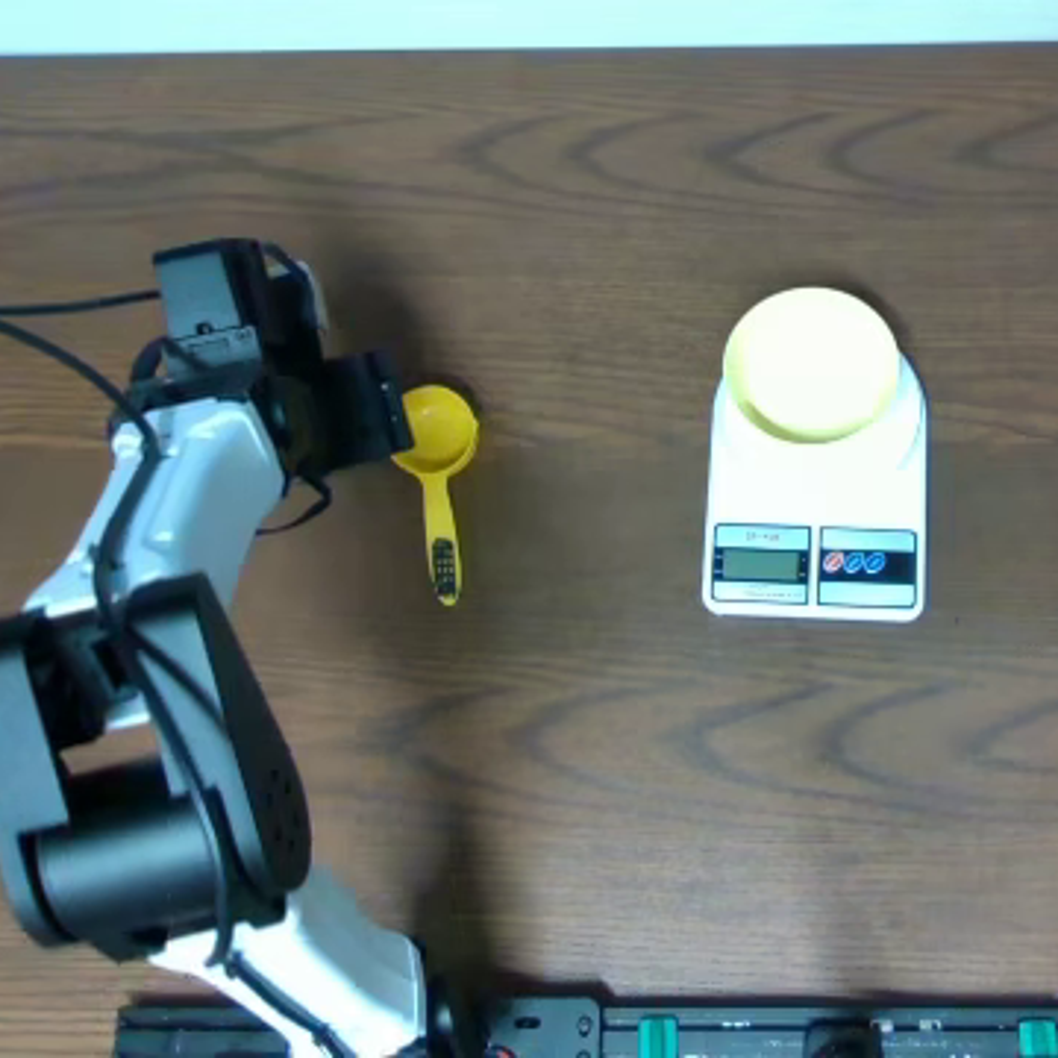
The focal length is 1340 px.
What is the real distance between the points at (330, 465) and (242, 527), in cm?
23.7
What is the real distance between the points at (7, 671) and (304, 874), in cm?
13.1
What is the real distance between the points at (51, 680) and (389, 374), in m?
0.397
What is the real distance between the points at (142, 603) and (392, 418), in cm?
39.5
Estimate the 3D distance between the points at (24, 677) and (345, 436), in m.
0.390
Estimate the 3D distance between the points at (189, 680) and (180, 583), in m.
0.038
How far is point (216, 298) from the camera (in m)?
0.709
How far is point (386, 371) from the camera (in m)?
0.862
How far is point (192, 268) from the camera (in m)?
0.707
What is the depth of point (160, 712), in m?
0.470
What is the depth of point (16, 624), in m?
0.480
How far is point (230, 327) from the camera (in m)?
0.711
